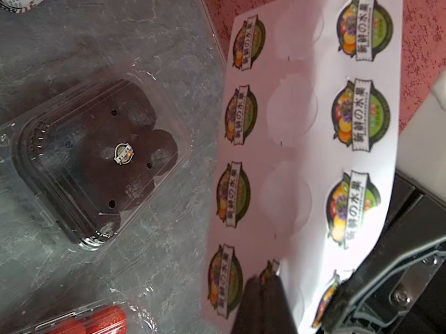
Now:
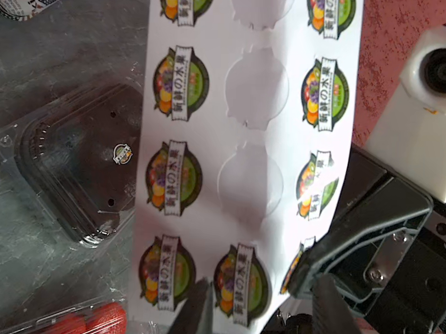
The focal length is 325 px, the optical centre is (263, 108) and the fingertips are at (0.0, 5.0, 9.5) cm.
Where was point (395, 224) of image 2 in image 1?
[429, 248]
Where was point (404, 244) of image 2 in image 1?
[433, 266]
